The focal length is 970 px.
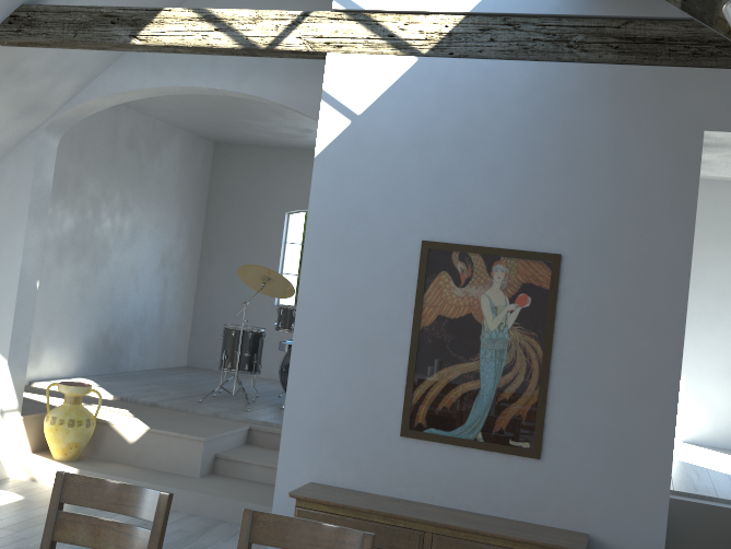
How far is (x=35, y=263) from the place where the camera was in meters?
7.57

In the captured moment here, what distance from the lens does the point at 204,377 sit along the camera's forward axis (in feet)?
37.8

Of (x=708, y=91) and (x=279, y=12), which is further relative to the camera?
(x=279, y=12)

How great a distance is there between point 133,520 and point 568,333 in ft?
11.5

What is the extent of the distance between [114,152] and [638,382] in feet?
23.1

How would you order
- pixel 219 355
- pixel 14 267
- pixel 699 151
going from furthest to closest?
pixel 219 355 > pixel 14 267 > pixel 699 151

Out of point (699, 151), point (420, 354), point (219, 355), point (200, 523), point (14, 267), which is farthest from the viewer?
point (219, 355)

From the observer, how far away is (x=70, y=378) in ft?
32.6

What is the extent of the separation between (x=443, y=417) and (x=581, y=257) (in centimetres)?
110

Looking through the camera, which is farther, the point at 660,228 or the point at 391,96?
the point at 391,96

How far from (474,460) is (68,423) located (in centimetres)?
379

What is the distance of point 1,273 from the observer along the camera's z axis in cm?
743

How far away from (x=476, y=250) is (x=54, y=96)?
376 cm

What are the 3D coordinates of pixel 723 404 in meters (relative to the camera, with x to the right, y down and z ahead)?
(3.92, 1.41, 10.81)

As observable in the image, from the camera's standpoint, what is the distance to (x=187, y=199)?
12.1 m

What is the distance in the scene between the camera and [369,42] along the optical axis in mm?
5368

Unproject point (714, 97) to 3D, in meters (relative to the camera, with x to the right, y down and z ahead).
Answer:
(1.74, -0.88, 4.84)

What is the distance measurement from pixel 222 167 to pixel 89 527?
9432mm

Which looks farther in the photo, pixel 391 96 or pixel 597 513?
pixel 391 96

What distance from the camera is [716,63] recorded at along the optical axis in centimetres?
486

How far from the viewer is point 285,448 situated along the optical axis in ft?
17.7

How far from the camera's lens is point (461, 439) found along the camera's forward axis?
16.8 ft

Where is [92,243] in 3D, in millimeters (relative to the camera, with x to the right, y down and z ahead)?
(-2884, -329, 10148)
